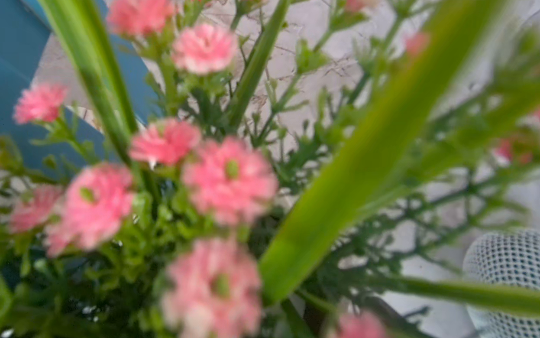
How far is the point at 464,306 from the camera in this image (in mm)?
178

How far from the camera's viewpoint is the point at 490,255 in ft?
0.495

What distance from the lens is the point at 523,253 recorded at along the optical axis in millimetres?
144

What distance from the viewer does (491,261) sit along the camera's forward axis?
15.0cm

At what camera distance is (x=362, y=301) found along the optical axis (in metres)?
0.081

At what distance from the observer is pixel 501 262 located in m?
0.147

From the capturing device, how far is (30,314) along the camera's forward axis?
52 millimetres
